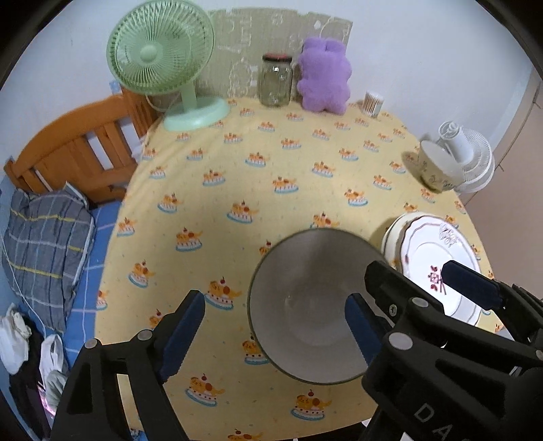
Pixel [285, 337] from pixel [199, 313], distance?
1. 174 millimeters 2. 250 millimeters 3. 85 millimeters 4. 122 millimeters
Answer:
3
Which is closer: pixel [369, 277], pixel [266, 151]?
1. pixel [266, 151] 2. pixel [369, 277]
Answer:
2
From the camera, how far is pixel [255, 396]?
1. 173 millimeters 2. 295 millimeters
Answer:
1
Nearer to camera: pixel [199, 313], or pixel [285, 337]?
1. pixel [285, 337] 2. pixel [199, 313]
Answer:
2
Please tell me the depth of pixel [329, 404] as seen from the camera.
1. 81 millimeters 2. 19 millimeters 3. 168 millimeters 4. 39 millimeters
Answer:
3
